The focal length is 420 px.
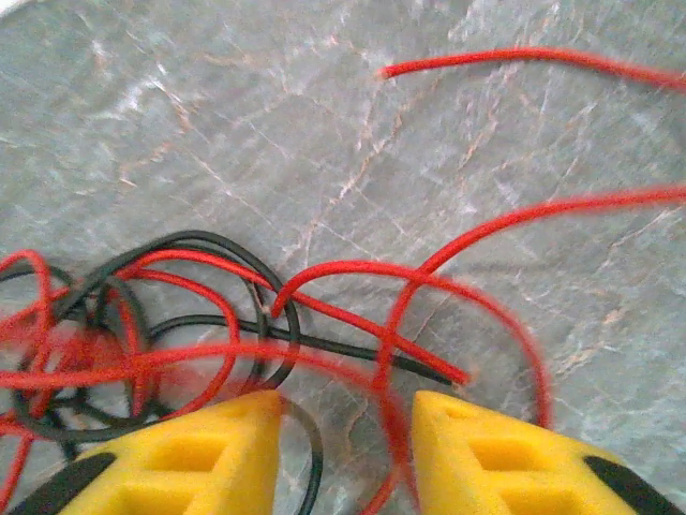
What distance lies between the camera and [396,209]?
13.7 centimetres

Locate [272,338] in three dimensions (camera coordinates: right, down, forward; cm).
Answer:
(-2.4, 2.7, 13.4)

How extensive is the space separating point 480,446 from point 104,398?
0.127m

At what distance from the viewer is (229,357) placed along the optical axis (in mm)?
134

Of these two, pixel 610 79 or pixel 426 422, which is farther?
pixel 610 79

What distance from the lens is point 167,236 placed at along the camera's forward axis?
142 mm

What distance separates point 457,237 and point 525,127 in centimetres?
4.3

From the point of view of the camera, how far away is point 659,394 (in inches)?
4.53

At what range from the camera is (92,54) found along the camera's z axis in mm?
168

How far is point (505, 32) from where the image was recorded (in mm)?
142

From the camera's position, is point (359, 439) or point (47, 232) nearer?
point (359, 439)

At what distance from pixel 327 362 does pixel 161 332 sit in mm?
58

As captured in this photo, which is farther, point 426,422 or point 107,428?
point 107,428

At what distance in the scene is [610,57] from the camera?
13.5 cm

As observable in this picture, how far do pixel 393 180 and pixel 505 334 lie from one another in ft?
0.194

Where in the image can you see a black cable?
(204,236)

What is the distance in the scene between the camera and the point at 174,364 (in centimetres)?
13.9

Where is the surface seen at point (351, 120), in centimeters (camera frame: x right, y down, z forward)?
(0.1, -4.6, 14.5)
